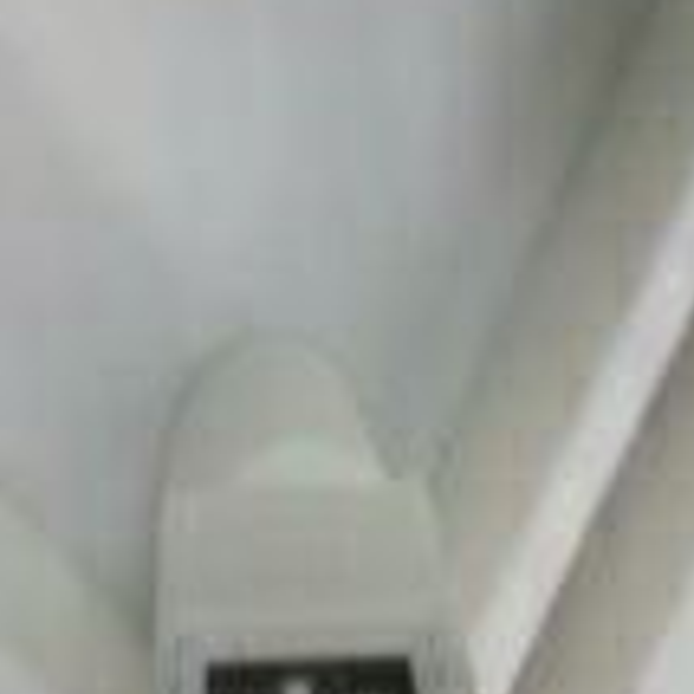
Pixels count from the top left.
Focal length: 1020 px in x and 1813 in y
i need the depth for the leg at [282, 398]
Roughly is fine.

14 centimeters

i need the depth for point [171, 476]
Roughly is fine.

14 centimeters

i need the depth for point [444, 269]
Roughly is fine.

15 centimeters

